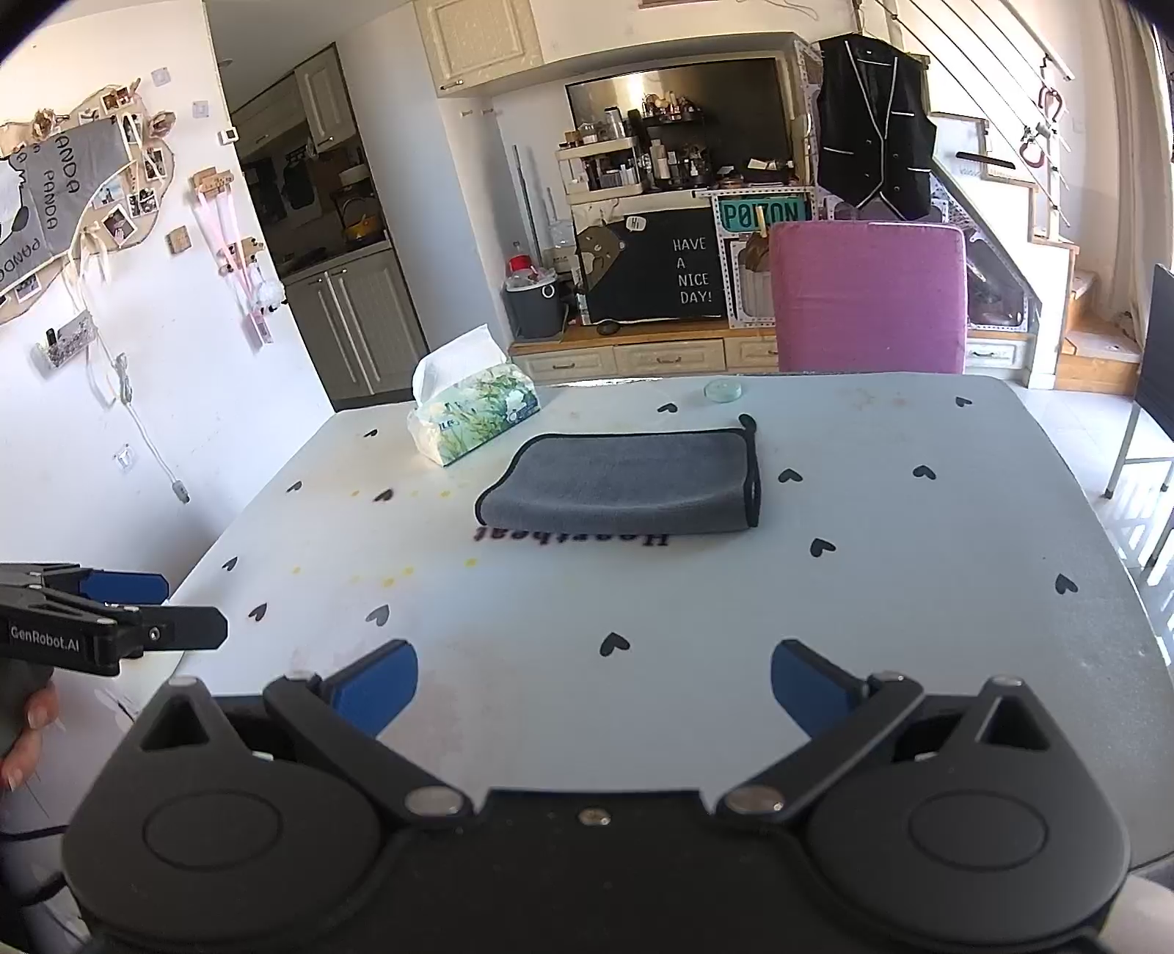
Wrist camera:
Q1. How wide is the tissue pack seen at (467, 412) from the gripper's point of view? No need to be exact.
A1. 0.18 m

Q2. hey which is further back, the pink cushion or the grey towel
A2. The pink cushion

